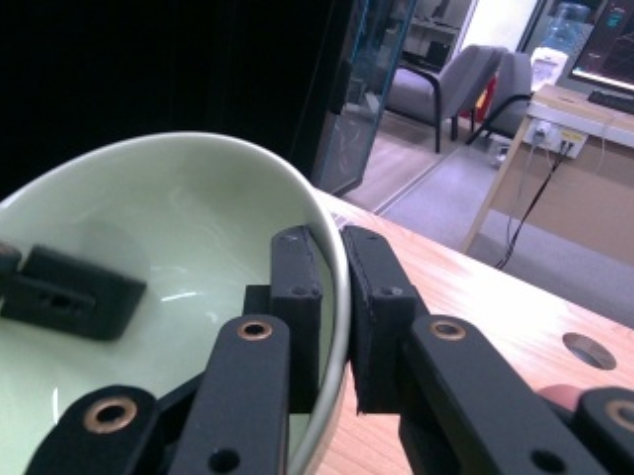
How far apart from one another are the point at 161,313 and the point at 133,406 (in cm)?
11.8

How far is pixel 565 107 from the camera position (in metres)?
1.397

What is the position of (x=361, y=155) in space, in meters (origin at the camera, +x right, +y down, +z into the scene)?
(0.210, -0.394, 2.078)

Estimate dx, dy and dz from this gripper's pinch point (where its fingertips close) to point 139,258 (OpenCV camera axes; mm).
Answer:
(-70, 2, 50)

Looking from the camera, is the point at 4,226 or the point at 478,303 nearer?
the point at 4,226

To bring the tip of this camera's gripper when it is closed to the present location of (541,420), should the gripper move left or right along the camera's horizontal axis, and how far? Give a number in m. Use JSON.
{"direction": "right", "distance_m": 0.025}

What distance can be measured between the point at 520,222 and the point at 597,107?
1.458 feet

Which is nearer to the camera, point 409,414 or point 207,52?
point 409,414

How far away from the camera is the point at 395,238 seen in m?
0.554

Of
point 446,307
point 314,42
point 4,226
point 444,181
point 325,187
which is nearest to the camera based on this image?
point 4,226

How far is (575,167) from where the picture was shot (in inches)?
56.49

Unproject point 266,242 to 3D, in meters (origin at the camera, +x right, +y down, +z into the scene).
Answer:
(-0.018, 0.002, 0.149)

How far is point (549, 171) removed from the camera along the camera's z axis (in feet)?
4.837

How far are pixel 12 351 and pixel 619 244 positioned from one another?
172.4cm

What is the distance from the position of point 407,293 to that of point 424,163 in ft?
10.206

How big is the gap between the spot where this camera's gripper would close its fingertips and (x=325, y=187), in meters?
1.754

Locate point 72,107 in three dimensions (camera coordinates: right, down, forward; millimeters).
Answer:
(-633, -336, 1071)

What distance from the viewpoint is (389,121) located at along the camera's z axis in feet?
12.443

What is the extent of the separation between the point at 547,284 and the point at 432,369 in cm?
214.1

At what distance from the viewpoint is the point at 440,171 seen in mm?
2960

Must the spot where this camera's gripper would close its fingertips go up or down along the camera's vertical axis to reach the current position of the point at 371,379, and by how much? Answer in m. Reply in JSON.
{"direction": "down", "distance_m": 0.019}

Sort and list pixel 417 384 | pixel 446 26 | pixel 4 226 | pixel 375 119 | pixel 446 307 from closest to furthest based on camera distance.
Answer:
pixel 417 384 → pixel 4 226 → pixel 446 307 → pixel 375 119 → pixel 446 26

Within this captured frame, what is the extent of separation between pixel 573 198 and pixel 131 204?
160.5 centimetres

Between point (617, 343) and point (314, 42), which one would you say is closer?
point (617, 343)

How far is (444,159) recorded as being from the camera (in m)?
3.220

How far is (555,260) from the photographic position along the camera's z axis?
217.8 cm

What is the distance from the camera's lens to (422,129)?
3.848 m
